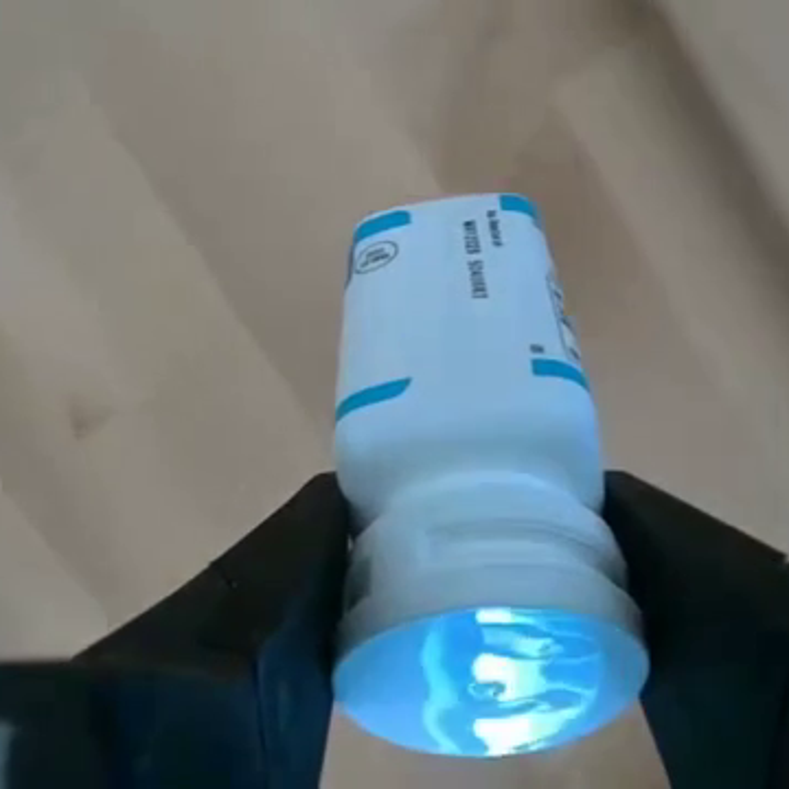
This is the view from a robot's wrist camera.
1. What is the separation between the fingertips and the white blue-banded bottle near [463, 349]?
26 mm
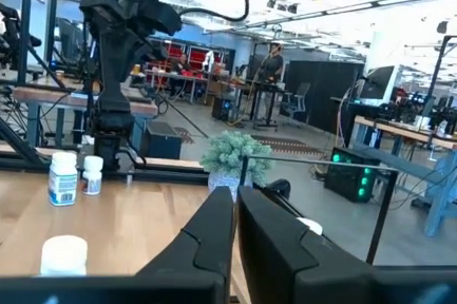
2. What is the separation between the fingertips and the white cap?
249 mm
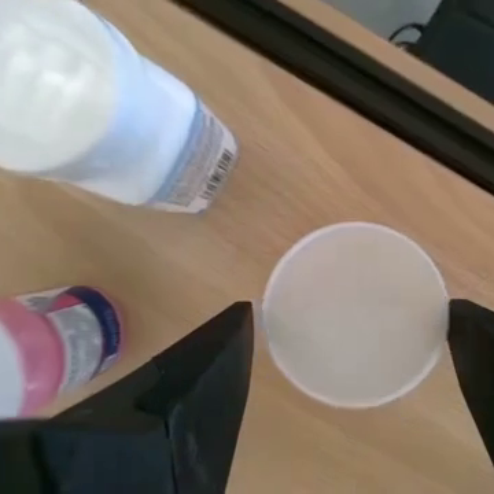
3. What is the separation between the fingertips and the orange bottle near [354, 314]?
7 mm
